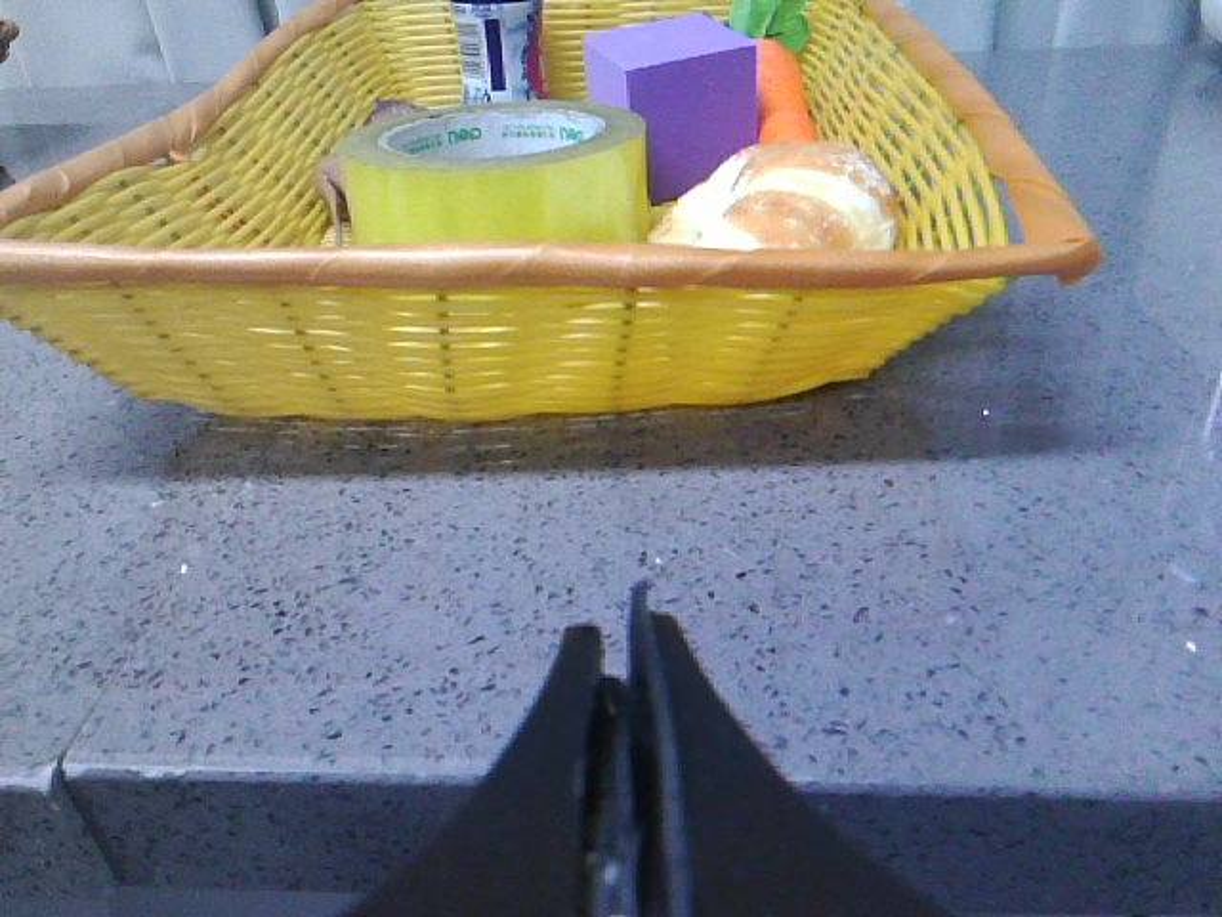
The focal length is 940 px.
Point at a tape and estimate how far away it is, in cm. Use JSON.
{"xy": [503, 170], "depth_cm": 29.9}
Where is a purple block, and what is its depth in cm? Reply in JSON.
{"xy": [680, 71], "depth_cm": 39.1}
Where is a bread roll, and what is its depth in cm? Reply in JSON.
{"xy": [778, 195], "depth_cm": 29.0}
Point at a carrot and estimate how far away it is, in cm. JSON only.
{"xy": [787, 119], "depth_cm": 41.3}
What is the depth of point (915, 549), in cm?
22.5
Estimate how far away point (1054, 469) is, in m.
0.250
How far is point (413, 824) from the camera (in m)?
0.185
